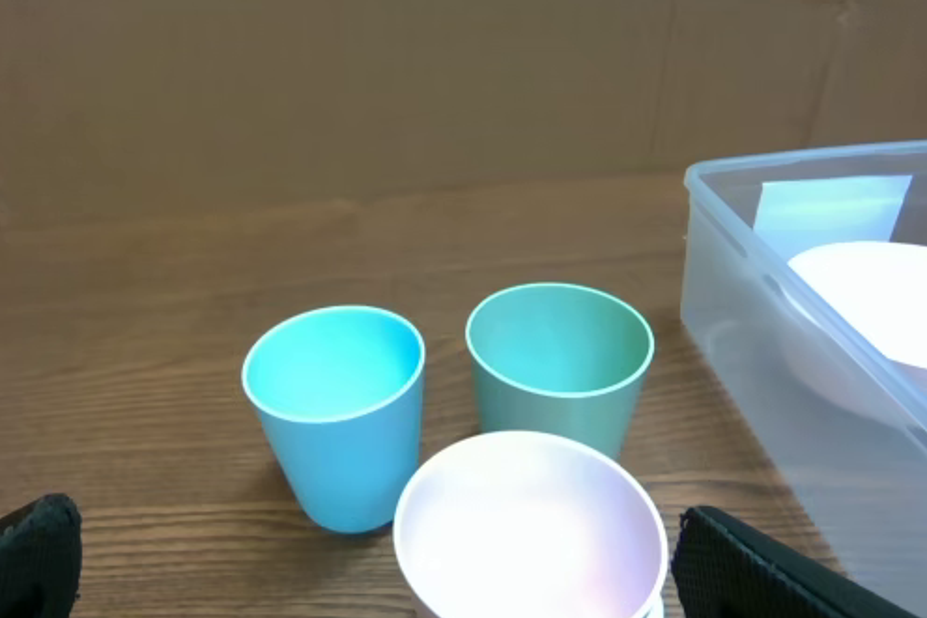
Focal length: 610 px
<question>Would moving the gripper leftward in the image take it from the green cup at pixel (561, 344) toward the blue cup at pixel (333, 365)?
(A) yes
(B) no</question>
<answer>A</answer>
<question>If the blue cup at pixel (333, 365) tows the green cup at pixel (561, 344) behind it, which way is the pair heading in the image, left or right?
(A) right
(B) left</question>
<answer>B</answer>
